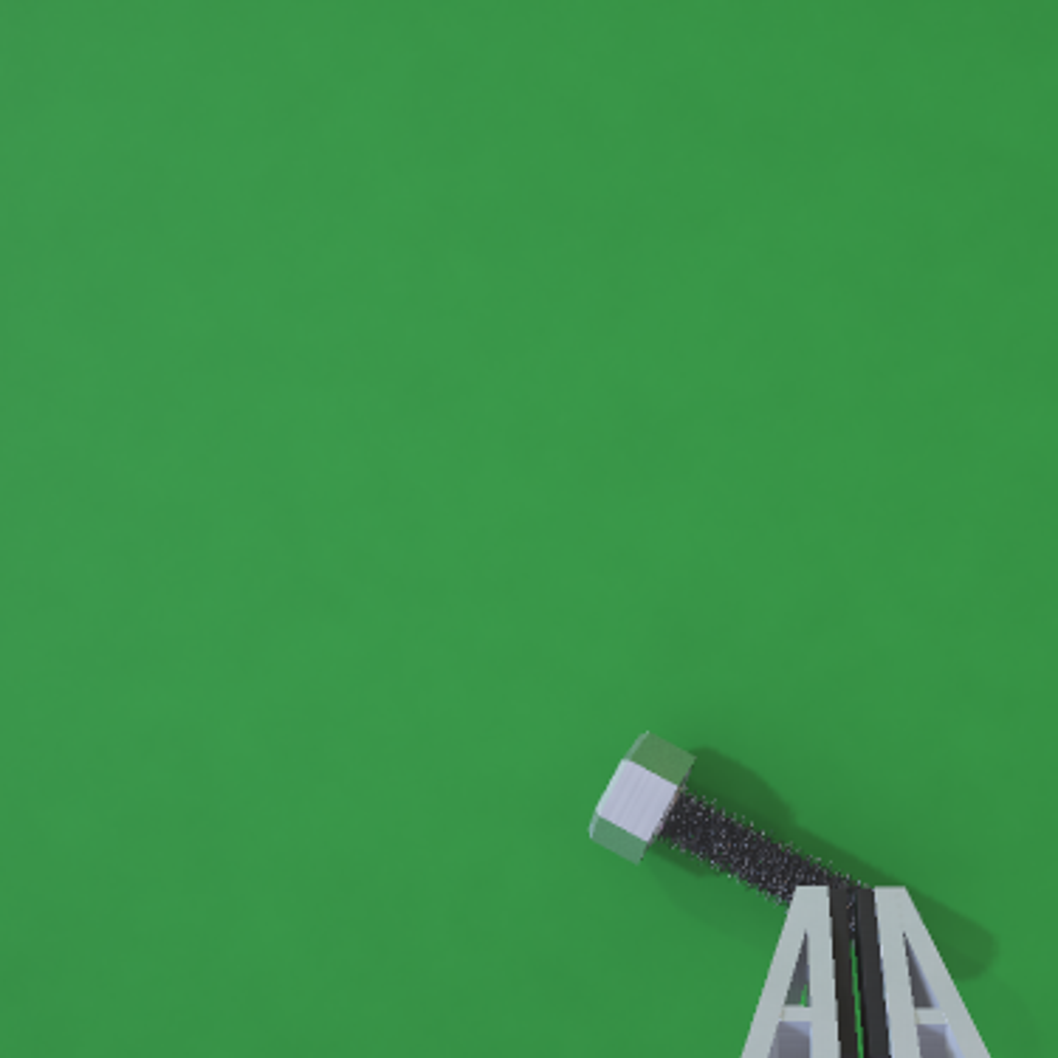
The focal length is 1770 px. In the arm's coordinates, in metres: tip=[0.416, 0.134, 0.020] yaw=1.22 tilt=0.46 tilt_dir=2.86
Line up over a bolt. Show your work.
Bolt: pixel (698, 830)
Going straight down, the gripper lands at: (843, 875)
Error right in the image: about -0.017 m
Error up in the image: about 0.006 m
Image right, in the arm's axes = (cos(yaw), sin(yaw)) = (cos(1.22), sin(1.22)) = (0.344, 0.939)
Image up, in the arm's axes = (-sin(yaw), cos(yaw)) = (-0.939, 0.344)
Move = error right * image right + error up * image up = -0.017 * (0.344, 0.939) + 0.006 * (-0.939, 0.344) = (-0.011, -0.014) m
New position = tip + move = (0.416, 0.134) + (-0.011, -0.014) = (0.405, 0.120) m
Distance to move = sqrt((-0.011)^2 + (-0.014)^2) = 0.018 m
Lined up before the move (within 0.02 m)? 0.018 < 0.02, so yes
